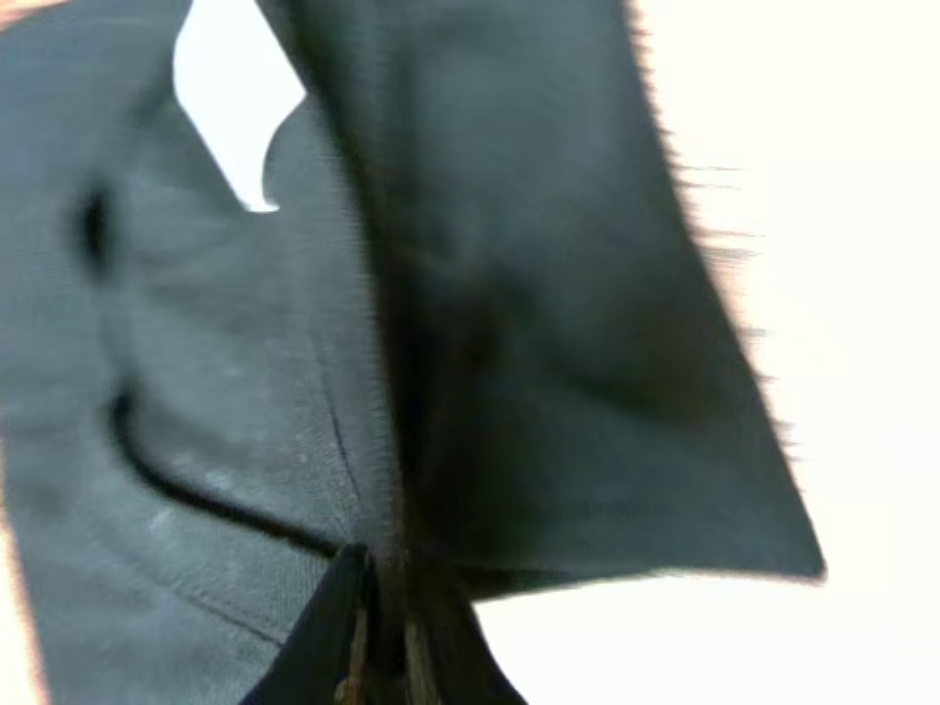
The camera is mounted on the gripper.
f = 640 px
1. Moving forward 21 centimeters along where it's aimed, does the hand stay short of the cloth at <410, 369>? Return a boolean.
false
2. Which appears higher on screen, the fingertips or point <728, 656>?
the fingertips
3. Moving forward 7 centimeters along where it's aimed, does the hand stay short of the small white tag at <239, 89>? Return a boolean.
true
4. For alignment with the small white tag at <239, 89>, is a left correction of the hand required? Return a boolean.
true
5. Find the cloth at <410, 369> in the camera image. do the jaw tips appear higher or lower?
lower
